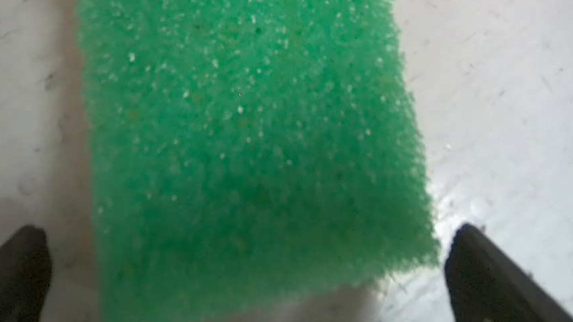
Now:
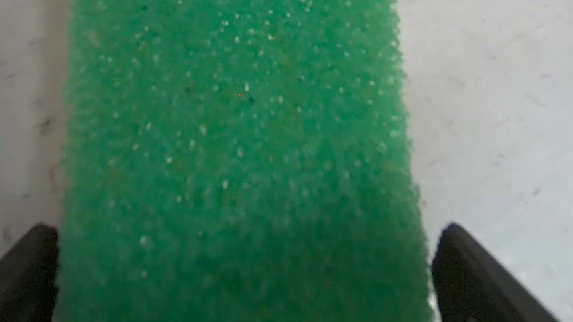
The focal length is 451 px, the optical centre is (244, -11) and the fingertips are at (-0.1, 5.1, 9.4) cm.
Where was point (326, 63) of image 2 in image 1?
out of view
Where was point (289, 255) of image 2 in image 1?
[305, 165]
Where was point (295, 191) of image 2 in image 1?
[305, 109]
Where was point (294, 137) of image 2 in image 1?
[300, 61]
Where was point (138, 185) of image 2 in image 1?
[160, 119]
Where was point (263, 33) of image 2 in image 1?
out of view
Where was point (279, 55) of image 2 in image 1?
out of view
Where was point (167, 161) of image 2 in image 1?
[185, 94]
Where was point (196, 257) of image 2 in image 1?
[221, 177]
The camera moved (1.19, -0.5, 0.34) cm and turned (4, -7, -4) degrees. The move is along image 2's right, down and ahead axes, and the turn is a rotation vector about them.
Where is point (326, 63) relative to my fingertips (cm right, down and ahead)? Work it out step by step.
Same point in image 1: out of view, so can't triangulate
Depth by eye ≈ 9.4 cm
Right of the camera = (x − centre x) × depth / focal length = (326 − 244) × 9.4 / 451 = 1.7 cm
Down from the camera = (y − centre y) × depth / focal length = (63 − (-11)) × 9.4 / 451 = 1.5 cm
Offset = (right, down, depth) − fingertips = (1.7, 1.5, 9.4) − (-0.1, 5.1, 9.4) = (1.8, -3.6, 0.0) cm
Between the fingers? no
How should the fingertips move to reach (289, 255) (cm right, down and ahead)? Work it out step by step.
Same point in image 1: (305, 165)
Lens distortion: small
Without the rotation = (305, 165) rotated by (-4, 7, 4) degrees = (351, 213)
Parallax in x = 351 − 289 = 62 px
Pixels from centre = 351 − 244 = 107 px
Depth = (focal length × move right − pixels from centre × move ahead) / parallax = (451 × 1.19 − 107 × 0.34) / 62 = (536.69 − 36.38) / 62 = 500.31 / 62 = 8.1 cm
Right of the camera ≈ 0.8 cm
Down from the camera ≈ 4.5 cm
Offset = (right, down, depth) − fingertips = (0.8, 4.5, 8.1) − (-0.1, 5.1, 9.4) = (0.9, -0.6, -1.3) cm
Between the fingers? maybe
